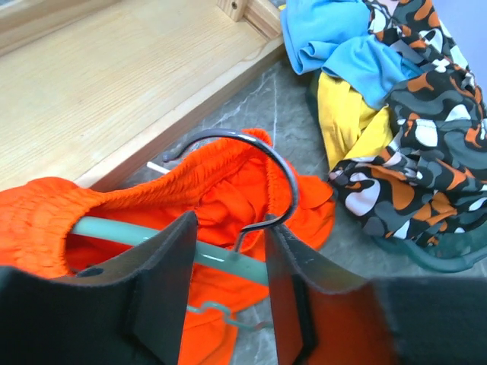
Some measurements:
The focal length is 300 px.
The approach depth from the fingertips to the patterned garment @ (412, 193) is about 113 millimetres.
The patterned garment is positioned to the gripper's right.
